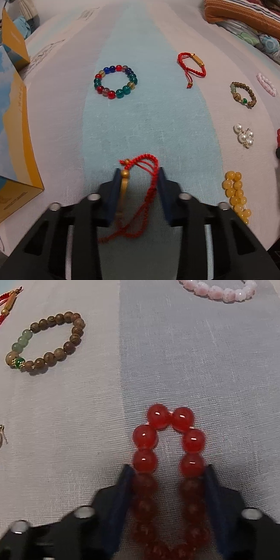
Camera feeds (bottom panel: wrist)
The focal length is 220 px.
Query: Estimate the real-world distance between the point at 167,443 and the point at 6,511.
Result: Estimated: 0.112 m.
Query: Could you estimate how far the point at 41,501 is from the camera?
Result: I'd say 0.116 m.
Query: the depth at the point at 6,511?
Result: I'd estimate 0.115 m.
